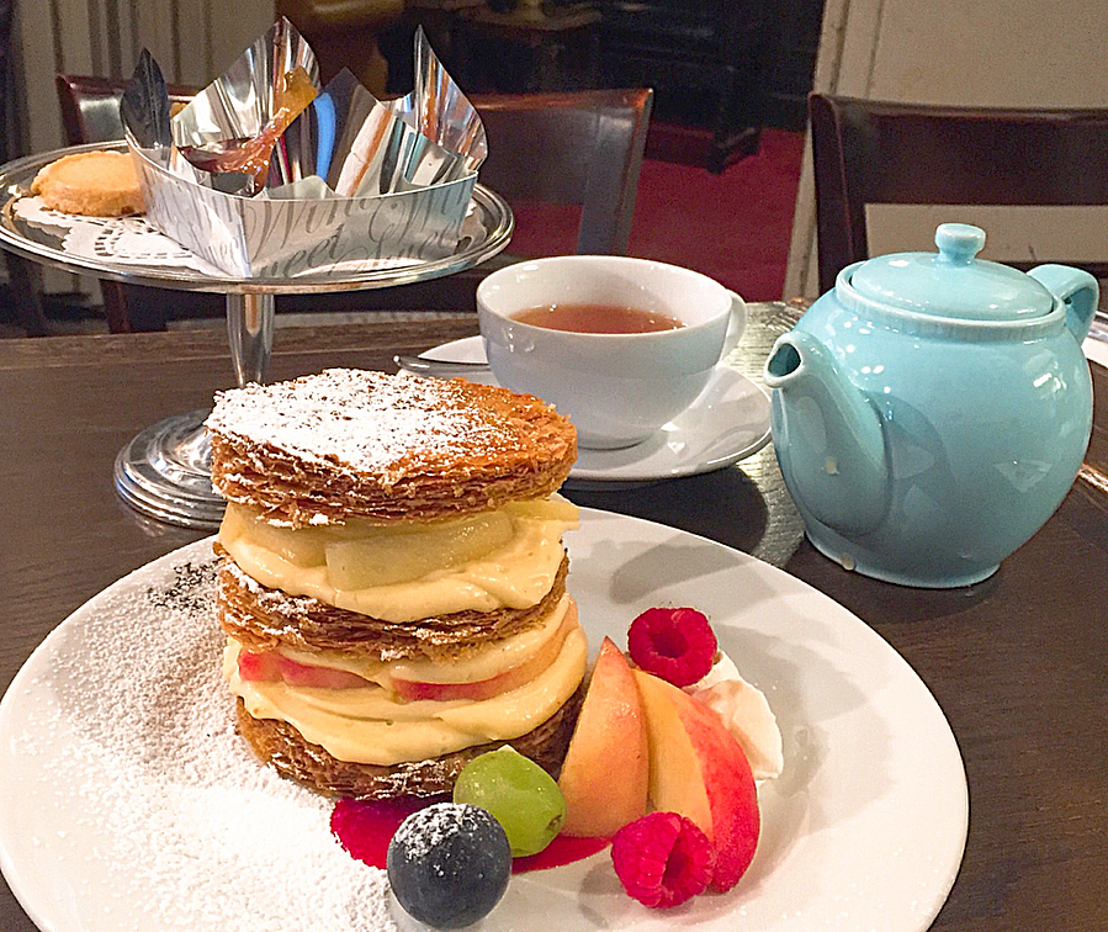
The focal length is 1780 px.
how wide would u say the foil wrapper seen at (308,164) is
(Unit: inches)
5.0 inches.

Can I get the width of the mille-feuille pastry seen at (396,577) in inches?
3.9 inches.

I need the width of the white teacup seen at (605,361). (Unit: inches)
3.4 inches.

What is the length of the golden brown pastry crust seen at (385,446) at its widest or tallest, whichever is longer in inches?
4.0 inches.

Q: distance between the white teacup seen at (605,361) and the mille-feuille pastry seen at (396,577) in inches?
6.4 inches.

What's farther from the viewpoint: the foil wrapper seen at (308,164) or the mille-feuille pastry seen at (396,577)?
The foil wrapper.

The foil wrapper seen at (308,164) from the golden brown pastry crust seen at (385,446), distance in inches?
7.7 inches.

